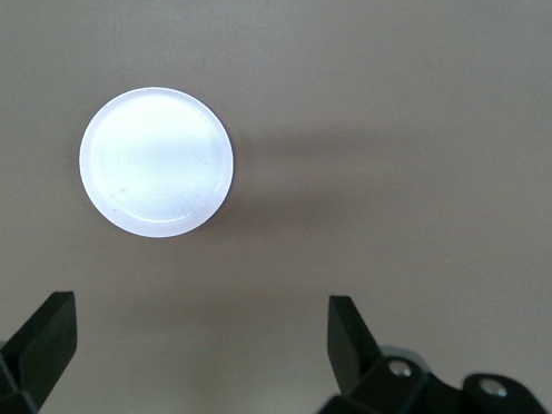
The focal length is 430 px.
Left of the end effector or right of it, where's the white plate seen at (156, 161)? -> Left
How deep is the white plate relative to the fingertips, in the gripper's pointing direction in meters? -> 0.371 meters
